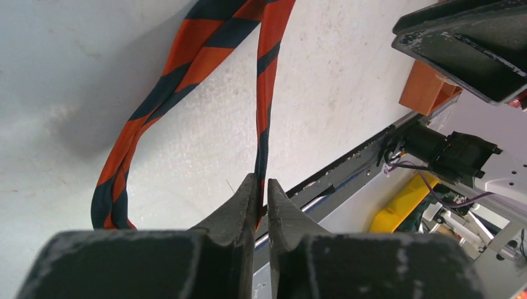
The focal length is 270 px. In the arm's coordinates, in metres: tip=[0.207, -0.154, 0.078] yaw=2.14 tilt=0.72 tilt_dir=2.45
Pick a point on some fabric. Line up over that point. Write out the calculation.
Fabric: pixel (220, 22)
Going straight down, the gripper lands at: (195, 125)
Offset right in the picture ≈ 0.025 m
Offset up in the picture ≈ 0.067 m
Picture right, in the arm's axes = (cos(yaw), sin(yaw)) = (cos(2.14), sin(2.14)) = (-0.539, 0.842)
Picture up, in the arm's axes = (-sin(yaw), cos(yaw)) = (-0.842, -0.539)
Move = offset right × picture right + offset up × picture up = 0.025 × (-0.539, 0.842) + 0.067 × (-0.842, -0.539) = (-0.070, -0.015) m
Target = tip + move = (0.207, -0.154) + (-0.070, -0.015) = (0.137, -0.169) m
Distance to move = √((-0.070)² + (-0.015)²) = 0.072 m
Lined up already (within 0.02 m)? 0.072 ≥ 0.02, so no
